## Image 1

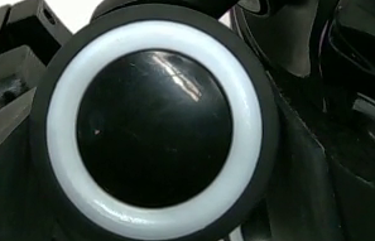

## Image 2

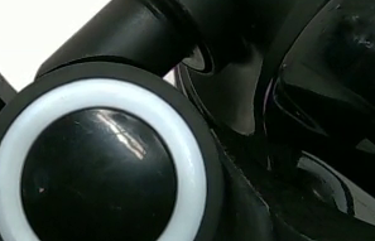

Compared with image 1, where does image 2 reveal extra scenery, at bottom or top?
top
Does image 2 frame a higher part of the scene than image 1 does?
yes
